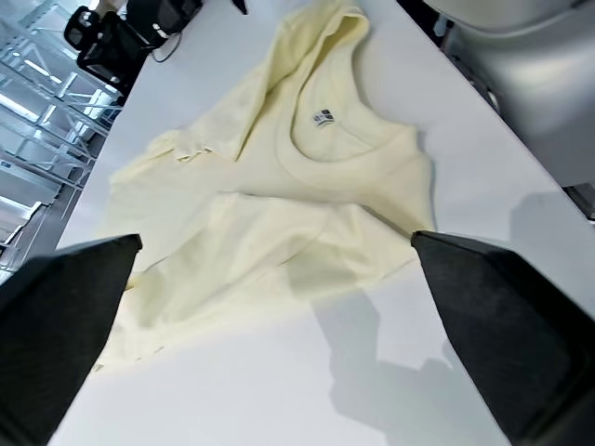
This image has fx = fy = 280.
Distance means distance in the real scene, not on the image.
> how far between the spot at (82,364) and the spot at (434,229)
Best guess: 14.3 cm.
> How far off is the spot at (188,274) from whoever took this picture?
That's 24.9 cm.
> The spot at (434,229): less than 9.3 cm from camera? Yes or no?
no
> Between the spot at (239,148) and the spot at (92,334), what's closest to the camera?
The spot at (92,334) sits closer.
